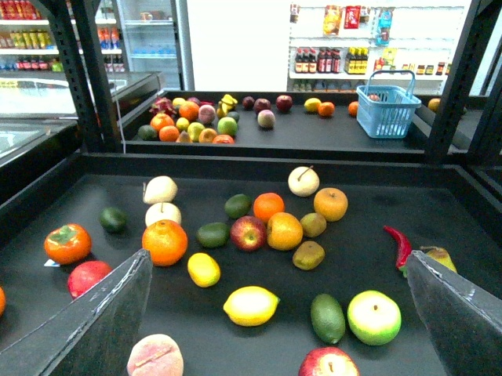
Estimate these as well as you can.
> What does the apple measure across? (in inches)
approximately 3.2 in
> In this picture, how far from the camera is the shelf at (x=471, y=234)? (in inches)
approximately 31.0 in
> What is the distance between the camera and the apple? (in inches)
approximately 27.7 in
